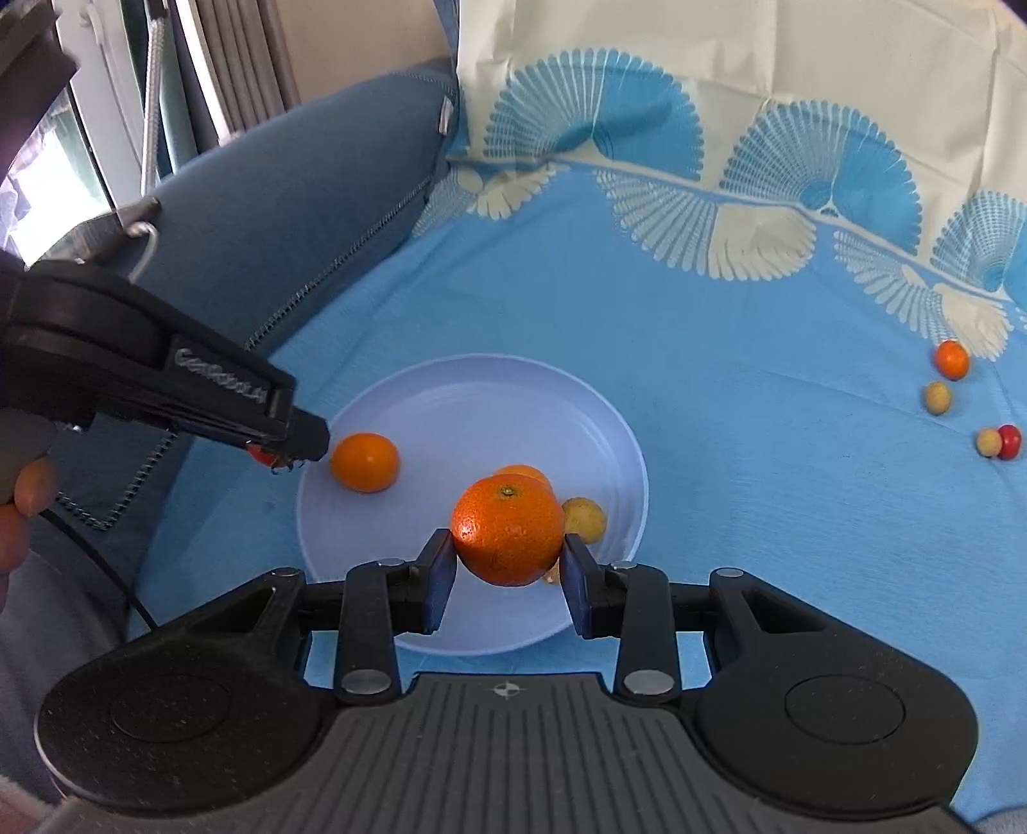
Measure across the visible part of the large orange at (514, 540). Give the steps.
True size ≈ 3.3 cm
Endpoints: (484, 479), (535, 581)
Apparent size = √((535 − 484)² + (581 − 479)²) = 114 px
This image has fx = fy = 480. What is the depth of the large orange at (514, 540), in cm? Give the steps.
Depth = focal length × true size / apparent size = 480 × 3.3 / 114 = 13.9 cm
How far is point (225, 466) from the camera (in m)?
0.29
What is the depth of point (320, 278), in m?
0.39
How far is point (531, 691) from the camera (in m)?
0.06
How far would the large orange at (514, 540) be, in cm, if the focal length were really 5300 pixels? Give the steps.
Depth = focal length × true size / apparent size = 5300 × 3.3 / 114 = 153.4 cm
